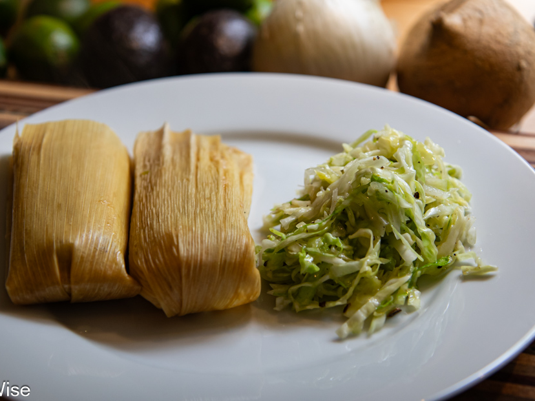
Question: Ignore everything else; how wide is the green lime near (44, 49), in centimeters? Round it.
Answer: 5 centimeters

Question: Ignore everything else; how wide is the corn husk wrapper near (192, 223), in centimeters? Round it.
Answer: 6 centimeters

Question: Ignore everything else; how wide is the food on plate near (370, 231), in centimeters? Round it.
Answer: 12 centimeters

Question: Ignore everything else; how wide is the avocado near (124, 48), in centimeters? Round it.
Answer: 7 centimeters

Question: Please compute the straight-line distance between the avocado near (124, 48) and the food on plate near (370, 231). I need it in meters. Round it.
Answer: 0.27 meters

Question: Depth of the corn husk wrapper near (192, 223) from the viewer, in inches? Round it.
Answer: 15 inches

